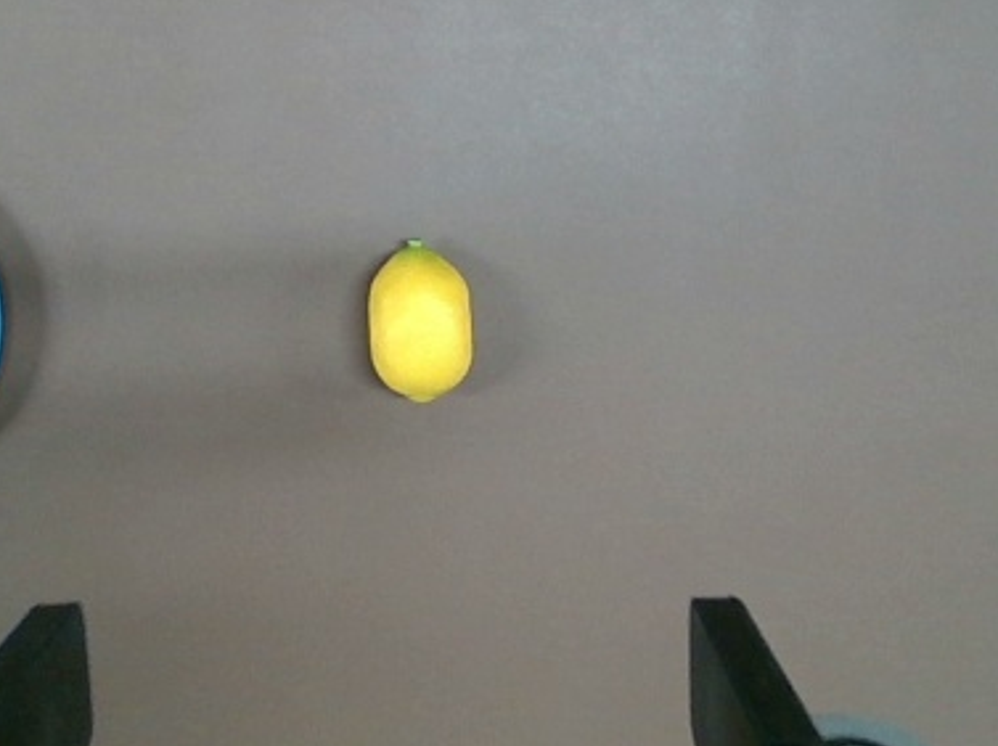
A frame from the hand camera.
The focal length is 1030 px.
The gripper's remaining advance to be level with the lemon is 40.5cm.
